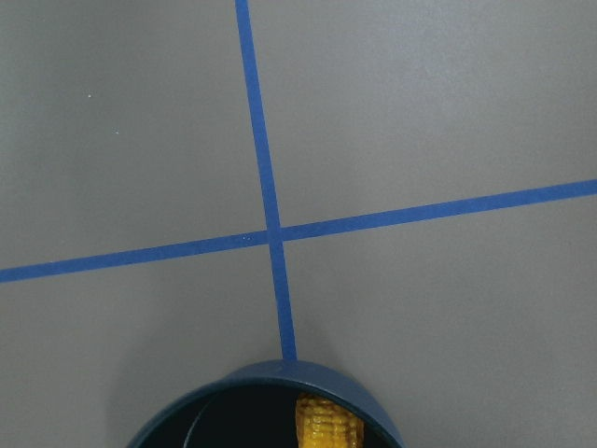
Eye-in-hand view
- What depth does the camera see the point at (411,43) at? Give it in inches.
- That's 12.4 in.
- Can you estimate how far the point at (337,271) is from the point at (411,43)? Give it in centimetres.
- About 17.5 cm, straight-line.
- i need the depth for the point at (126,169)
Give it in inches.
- 12.9 in.
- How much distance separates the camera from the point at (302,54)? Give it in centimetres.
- Roughly 32.3 cm.
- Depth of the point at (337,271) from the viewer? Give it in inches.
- Roughly 11.9 in.
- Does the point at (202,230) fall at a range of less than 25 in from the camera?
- yes
